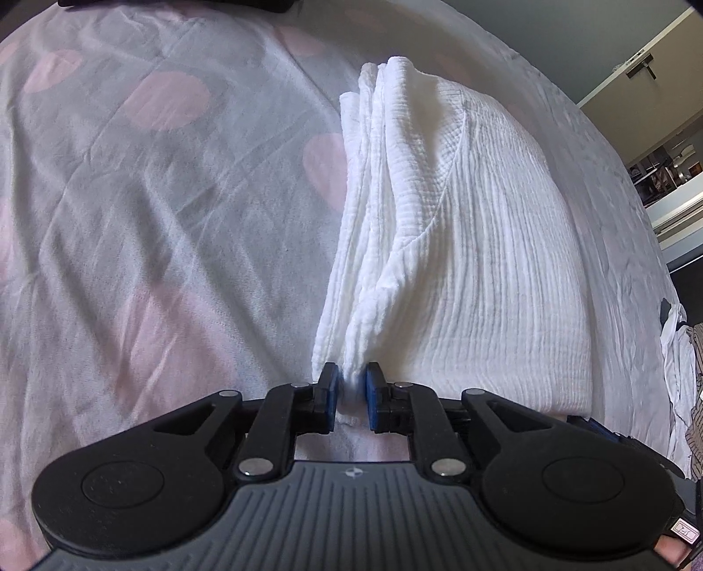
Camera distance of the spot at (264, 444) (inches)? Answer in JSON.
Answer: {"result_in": 2.7}
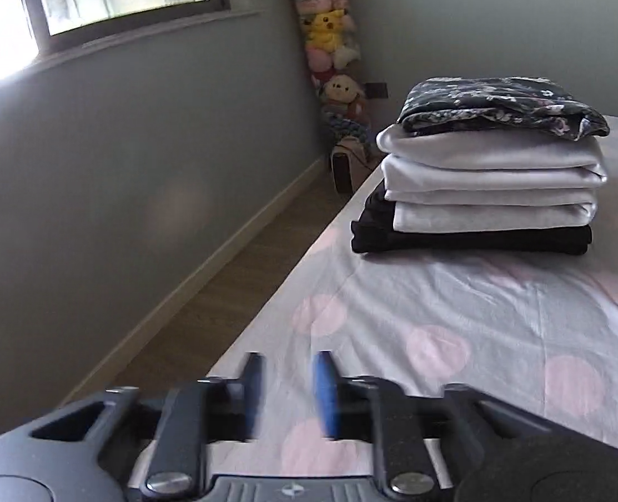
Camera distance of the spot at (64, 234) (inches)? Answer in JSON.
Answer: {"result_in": 39.2}
